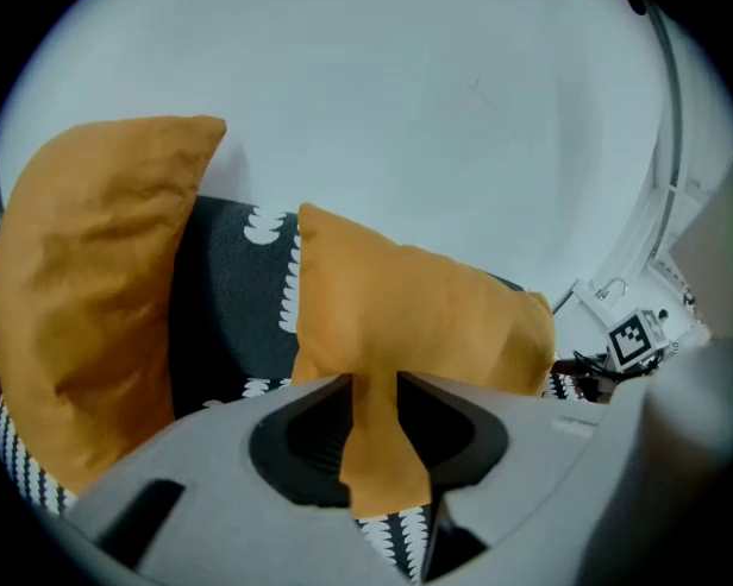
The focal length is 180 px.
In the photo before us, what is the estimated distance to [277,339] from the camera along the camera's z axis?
0.256 m

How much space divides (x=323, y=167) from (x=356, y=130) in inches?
2.66

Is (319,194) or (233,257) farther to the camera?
(319,194)

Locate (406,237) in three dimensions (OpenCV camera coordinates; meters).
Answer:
(0.072, -0.101, 0.310)

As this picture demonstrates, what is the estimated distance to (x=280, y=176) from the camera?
0.210 metres

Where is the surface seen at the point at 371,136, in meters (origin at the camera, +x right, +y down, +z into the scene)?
(0.007, -0.213, 0.196)

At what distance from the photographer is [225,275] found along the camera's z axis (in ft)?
0.659

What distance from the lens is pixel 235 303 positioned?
0.218 metres

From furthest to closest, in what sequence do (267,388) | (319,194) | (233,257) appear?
1. (267,388)
2. (319,194)
3. (233,257)

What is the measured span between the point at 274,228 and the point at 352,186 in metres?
0.127

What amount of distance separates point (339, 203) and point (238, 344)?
0.885ft

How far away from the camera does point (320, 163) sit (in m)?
0.211

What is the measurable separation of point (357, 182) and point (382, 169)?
4.1 cm

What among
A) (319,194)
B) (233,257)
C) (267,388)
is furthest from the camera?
(267,388)

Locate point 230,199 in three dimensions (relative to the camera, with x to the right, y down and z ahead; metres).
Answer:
(-0.201, -0.138, 0.209)

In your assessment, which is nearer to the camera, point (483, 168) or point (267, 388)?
point (483, 168)

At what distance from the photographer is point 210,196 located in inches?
7.79

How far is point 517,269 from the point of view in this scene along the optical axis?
0.409m

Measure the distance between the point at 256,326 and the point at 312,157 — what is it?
252 mm

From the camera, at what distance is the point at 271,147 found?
184 millimetres

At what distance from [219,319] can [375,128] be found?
0.345 metres

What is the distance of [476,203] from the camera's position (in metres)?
0.277
